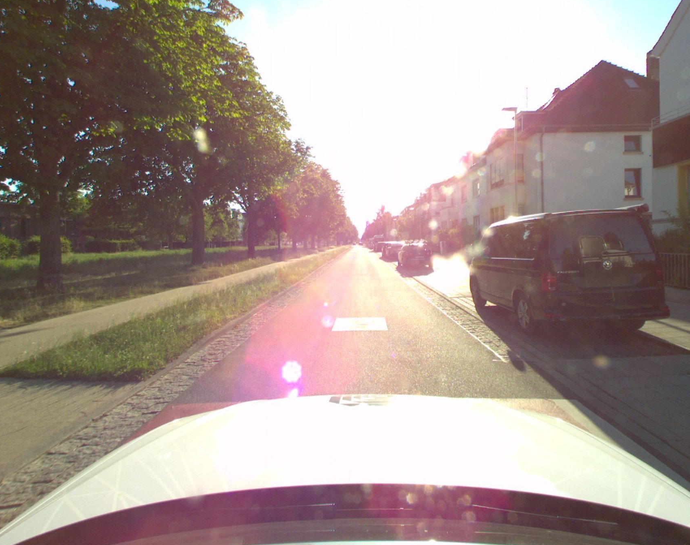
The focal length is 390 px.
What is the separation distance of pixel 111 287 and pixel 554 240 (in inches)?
486

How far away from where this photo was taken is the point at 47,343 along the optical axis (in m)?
6.05

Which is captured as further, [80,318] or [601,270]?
[80,318]

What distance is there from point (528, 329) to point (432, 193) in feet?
176

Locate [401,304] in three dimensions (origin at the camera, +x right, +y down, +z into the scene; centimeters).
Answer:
(142, 78, 985)

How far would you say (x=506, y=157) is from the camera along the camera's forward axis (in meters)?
22.9

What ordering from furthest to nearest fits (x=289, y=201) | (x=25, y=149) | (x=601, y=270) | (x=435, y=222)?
(x=435, y=222) → (x=289, y=201) → (x=25, y=149) → (x=601, y=270)

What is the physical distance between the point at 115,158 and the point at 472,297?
41.7ft

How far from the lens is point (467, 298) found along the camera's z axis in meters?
10.9

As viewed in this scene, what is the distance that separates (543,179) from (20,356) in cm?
2265

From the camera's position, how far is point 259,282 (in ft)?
47.5

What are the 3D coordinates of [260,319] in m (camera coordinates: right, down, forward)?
(-1.77, 0.99, 8.57)

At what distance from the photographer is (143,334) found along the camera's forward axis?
6641 mm

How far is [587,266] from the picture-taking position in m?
5.57

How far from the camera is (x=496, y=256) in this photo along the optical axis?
7.88 meters

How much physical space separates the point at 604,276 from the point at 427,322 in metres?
3.10

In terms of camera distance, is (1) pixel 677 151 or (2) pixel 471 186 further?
(2) pixel 471 186

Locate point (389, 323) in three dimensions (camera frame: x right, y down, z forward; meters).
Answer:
(0.86, 0.95, 7.55)

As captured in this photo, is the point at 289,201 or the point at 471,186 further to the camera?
the point at 471,186

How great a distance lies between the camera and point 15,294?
9828mm

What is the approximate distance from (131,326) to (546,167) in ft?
70.2

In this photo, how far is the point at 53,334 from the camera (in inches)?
273

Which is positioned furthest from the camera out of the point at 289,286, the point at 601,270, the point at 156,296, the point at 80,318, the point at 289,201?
the point at 289,201
